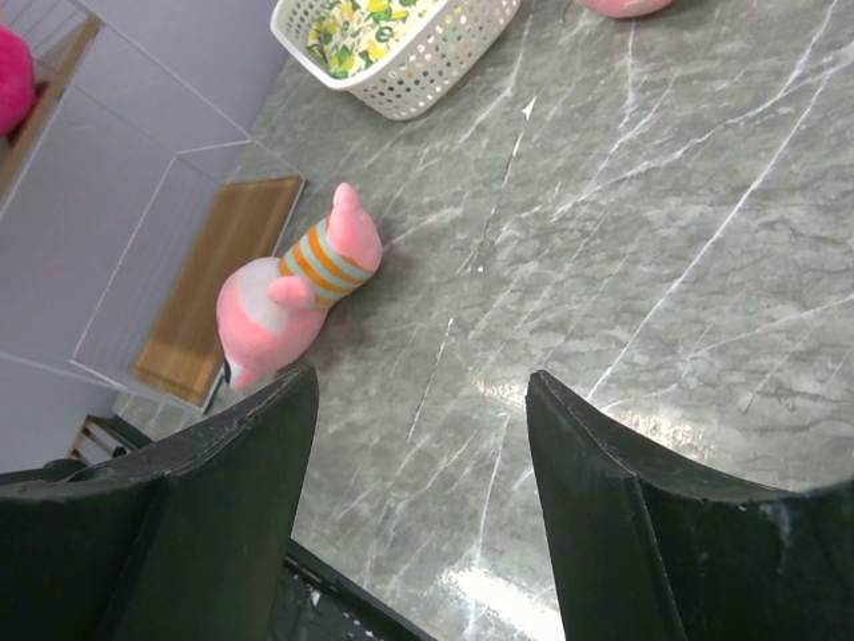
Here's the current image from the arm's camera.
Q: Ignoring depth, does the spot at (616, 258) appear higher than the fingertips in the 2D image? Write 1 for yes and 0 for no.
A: 1.
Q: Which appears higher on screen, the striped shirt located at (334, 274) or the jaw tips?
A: In the image, the striped shirt located at (334, 274) appears higher than the jaw tips.
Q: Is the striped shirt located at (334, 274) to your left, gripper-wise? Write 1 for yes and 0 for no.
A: 1
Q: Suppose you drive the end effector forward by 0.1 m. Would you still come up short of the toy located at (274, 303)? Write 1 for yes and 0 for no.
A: 1
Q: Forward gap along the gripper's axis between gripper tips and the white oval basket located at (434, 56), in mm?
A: About 425 mm, forward only.
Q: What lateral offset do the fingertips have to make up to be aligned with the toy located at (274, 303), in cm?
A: That's 13.4 cm to the left.
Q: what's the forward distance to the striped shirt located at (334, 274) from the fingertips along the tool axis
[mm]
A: 229 mm along the approach axis.
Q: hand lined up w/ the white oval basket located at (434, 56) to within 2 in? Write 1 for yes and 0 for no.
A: 0
